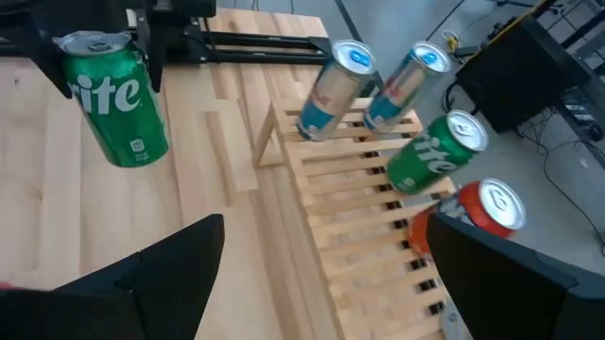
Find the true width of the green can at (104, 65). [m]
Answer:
About 0.058 metres across.
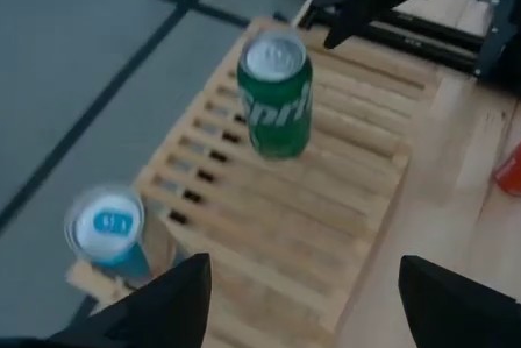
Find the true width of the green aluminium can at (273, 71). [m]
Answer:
About 0.061 metres across.
